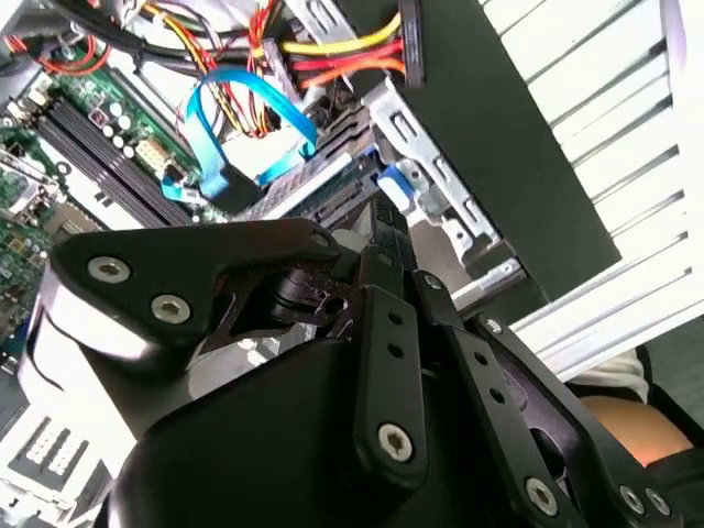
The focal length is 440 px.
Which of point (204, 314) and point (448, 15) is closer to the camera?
point (204, 314)

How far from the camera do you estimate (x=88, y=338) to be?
2.68 inches

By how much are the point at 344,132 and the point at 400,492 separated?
20.2cm

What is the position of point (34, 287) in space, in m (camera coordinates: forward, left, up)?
(0.379, 0.278, -0.023)

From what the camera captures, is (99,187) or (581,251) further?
(99,187)

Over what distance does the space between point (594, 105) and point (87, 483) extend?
0.517m

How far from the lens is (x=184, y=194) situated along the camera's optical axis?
284mm

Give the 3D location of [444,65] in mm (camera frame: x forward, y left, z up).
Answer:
(148, -32, 67)

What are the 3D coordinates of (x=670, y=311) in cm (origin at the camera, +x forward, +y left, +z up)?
(41.2, -30.6, -4.8)

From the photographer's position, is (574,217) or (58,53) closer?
(574,217)

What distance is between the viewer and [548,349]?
437 mm

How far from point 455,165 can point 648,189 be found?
11.01 inches

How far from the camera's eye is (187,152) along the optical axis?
1.065 ft

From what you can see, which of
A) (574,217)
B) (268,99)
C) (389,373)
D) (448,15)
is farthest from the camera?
(268,99)

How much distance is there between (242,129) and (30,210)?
0.676 ft

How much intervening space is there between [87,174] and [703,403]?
1.969 meters

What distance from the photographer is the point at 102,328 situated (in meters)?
0.067

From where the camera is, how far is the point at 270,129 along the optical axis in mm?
284

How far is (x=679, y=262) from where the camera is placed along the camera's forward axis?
1.268 ft

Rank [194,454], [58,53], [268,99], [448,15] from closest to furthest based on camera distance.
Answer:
1. [194,454]
2. [448,15]
3. [268,99]
4. [58,53]

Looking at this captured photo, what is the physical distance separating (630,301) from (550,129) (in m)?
0.328

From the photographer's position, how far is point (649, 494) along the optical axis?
0.085m

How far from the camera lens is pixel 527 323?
0.423m
